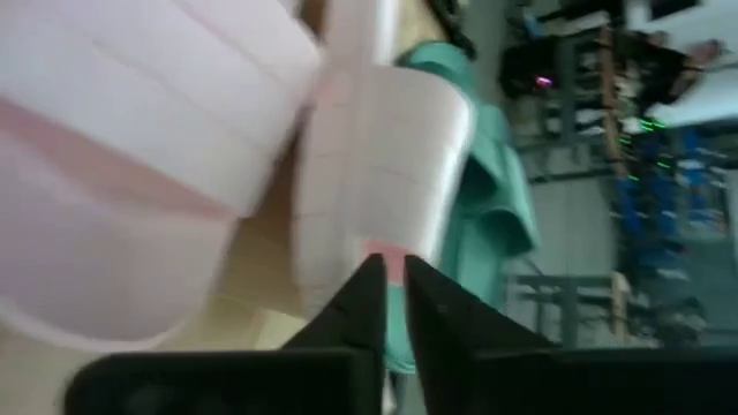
**Question:** Which of point (353, 209) and point (674, 83) is the camera farther from?
**Answer:** Comparing point (353, 209) with point (674, 83), the object at greater depth is point (674, 83).

**Question:** Tell me the distance between the camera and point (273, 72). (in inches) No need to be exact.
**Answer:** The camera's distance to point (273, 72) comes out to 5 inches.

**Question:** Do you think point (423, 303) or point (405, 31) is closer to the camera?
**Answer:** Of the two, point (423, 303) and point (405, 31), the one nearest the camera is point (423, 303).

**Question:** Measure how far point (674, 83) and point (353, 209) are from each other. (in inches) No need to be exact.
**Answer:** The vector from point (674, 83) to point (353, 209) has a length of 170 inches.

**Question:** Need depth of point (170, 197) from the camera. (in inches) No need to be exact.
**Answer:** Point (170, 197) appears at a camera distance of 5 inches.

**Question:** Point (637, 30) — depth? (in inches) No need to be exact.
**Answer:** From the viewpoint of this photo, point (637, 30) is 133 inches away.

**Question:** Any idea how far point (170, 197) is from point (273, 72)? (in inches) No need to be exact.
**Answer:** The distance separating point (170, 197) and point (273, 72) is roughly 2 inches.

